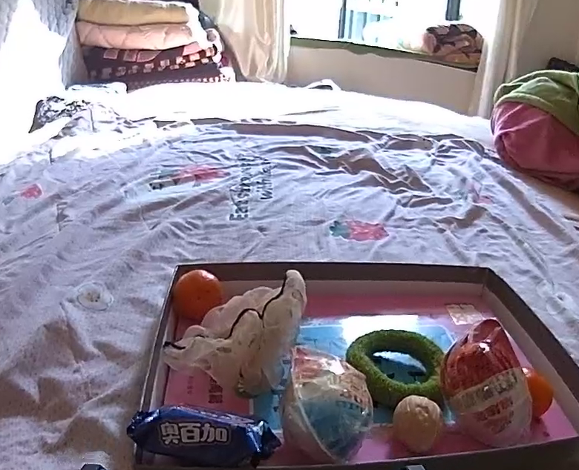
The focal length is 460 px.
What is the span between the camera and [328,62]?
9.266ft

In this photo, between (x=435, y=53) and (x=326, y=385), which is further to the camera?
(x=435, y=53)

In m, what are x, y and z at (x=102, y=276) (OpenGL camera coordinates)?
(-0.174, -0.033, -0.403)

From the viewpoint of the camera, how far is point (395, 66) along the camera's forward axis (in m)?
2.861

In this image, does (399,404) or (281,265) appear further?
(281,265)

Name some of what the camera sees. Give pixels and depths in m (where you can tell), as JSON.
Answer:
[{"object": "small beige ball", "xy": [417, 425], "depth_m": 0.238}, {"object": "white cloth scrunchie", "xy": [251, 328], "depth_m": 0.279}, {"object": "blue biscuit packet", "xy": [203, 435], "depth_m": 0.196}, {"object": "green ring", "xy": [395, 362]}, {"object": "blue-and-white toy egg", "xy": [329, 413], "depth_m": 0.218}, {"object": "red-and-white toy egg", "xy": [484, 395], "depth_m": 0.240}]

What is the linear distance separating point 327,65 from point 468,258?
2568mm

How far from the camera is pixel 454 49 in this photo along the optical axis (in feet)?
9.244

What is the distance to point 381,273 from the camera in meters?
0.423

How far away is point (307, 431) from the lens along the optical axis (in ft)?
0.696

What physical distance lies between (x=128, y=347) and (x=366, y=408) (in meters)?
0.192

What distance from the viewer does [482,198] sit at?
27.97 inches

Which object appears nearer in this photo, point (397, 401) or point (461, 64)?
point (397, 401)

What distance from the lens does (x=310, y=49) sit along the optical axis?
2785 millimetres

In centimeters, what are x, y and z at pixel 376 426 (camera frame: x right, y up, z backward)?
(5.6, -11.7, -26.4)

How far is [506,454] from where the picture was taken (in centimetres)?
21.3

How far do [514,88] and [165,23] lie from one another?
1363 millimetres

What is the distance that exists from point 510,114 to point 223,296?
96.0cm
